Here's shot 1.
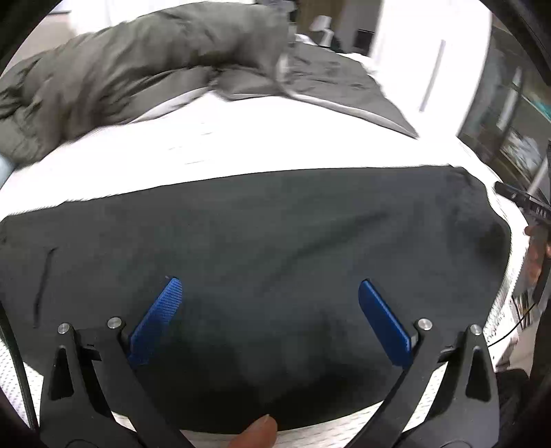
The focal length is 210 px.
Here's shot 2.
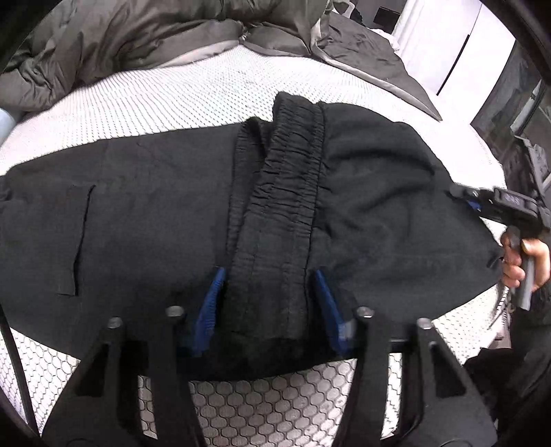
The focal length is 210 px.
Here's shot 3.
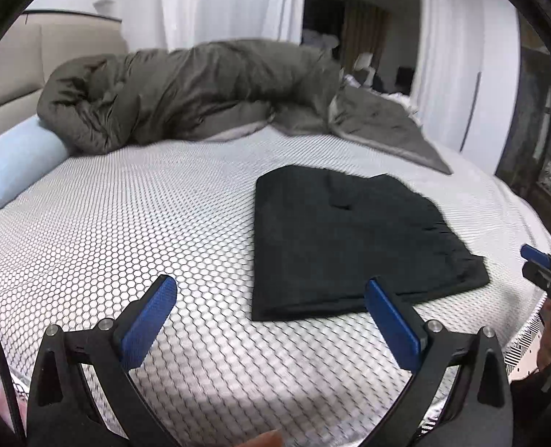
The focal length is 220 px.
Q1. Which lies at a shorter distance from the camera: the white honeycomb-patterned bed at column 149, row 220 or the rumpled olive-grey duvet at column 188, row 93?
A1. The white honeycomb-patterned bed

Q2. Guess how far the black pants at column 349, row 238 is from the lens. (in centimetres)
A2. 29.9 cm

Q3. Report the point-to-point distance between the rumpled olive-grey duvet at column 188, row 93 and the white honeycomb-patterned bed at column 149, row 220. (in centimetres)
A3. 45.0 cm

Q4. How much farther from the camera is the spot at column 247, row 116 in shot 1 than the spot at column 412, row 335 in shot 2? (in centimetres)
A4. 41.9 cm

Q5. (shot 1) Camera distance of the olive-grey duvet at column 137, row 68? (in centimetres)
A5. 36.5 cm

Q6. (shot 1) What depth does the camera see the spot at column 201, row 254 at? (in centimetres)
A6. 19.7 cm

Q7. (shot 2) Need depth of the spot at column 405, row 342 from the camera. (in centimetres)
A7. 6.0 cm

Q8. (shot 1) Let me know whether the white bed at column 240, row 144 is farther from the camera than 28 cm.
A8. Yes

